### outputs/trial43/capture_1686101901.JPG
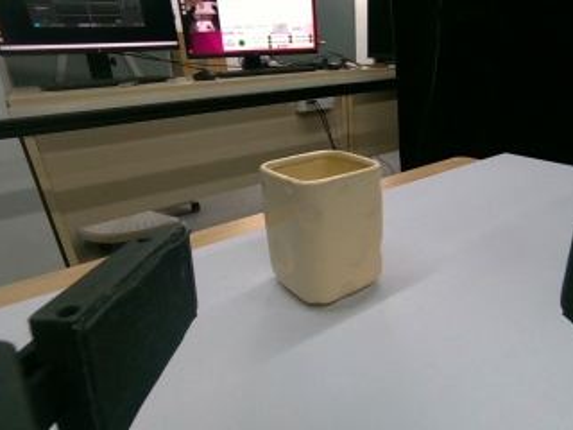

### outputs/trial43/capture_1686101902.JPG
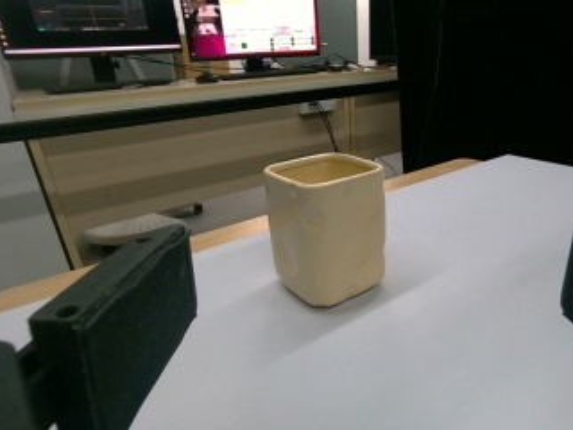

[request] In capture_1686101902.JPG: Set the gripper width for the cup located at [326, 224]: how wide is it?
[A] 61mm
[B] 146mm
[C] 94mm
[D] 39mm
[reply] C
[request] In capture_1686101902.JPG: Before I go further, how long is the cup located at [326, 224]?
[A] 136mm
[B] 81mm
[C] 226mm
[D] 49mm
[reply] A
